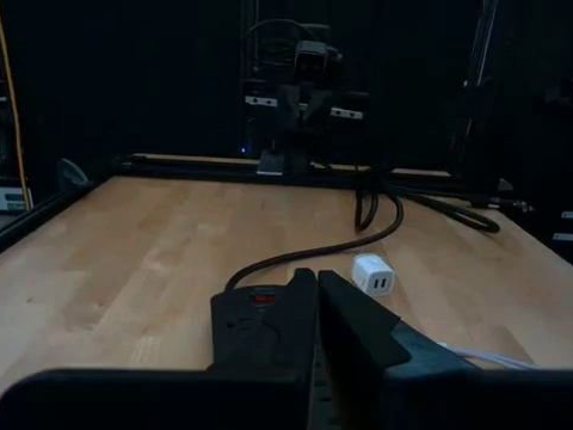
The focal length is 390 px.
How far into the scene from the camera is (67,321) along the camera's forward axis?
0.349 m

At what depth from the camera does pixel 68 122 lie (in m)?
1.236

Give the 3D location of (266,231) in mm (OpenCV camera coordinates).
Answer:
(-28, 23, 551)

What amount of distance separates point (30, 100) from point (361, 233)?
1.209 m

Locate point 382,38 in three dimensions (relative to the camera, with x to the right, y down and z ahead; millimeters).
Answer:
(257, -472, 1043)

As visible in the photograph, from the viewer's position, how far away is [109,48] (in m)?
1.146

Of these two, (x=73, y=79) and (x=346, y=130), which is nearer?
(x=346, y=130)

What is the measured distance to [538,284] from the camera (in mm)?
464

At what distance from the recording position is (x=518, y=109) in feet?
2.413

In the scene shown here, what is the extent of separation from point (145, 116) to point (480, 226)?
3.324 feet

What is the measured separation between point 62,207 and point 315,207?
0.395 m

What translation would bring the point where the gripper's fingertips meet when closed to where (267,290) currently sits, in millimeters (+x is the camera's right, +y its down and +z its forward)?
(-26, 54, 268)

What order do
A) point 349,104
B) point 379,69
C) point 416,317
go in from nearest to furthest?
1. point 416,317
2. point 349,104
3. point 379,69

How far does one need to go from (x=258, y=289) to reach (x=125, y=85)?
3.416 feet

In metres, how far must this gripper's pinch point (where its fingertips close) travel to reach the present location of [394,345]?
0.047

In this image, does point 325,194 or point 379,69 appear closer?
point 325,194

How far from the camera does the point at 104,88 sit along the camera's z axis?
1188mm

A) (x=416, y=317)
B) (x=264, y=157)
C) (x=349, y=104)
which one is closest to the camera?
(x=416, y=317)

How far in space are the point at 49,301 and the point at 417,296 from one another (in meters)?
0.380

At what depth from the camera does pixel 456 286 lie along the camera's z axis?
17.79 inches

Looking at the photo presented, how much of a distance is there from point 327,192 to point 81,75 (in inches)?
36.65

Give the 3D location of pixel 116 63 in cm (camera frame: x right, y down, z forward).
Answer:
(-51.7, -45.8, 115.9)

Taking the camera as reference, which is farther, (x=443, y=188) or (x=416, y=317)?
(x=443, y=188)

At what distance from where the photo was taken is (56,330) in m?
0.336

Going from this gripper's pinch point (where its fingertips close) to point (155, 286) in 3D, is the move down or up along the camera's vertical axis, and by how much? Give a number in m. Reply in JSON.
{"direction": "down", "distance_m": 0.056}

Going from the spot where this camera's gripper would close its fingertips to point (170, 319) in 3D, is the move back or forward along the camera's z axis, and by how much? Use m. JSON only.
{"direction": "forward", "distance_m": 0.253}

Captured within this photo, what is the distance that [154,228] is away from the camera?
0.535 m
